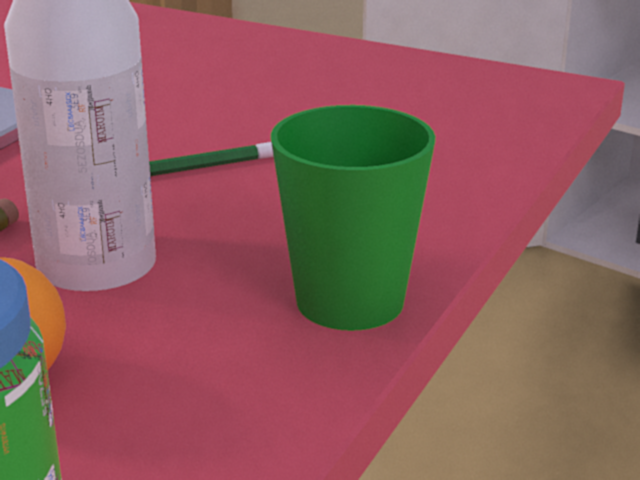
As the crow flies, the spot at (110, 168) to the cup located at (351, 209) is 12.7 centimeters.
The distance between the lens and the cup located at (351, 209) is 51.8 centimeters.
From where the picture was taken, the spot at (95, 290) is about 59.1 centimeters away.
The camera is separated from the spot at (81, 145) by 55.3 centimeters.
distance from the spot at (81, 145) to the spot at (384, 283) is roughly 15.8 centimeters
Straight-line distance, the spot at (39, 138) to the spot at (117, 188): 4.5 centimeters.
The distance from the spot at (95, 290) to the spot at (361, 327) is 13.9 centimeters.
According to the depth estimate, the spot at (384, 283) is 54.7 centimeters from the camera.
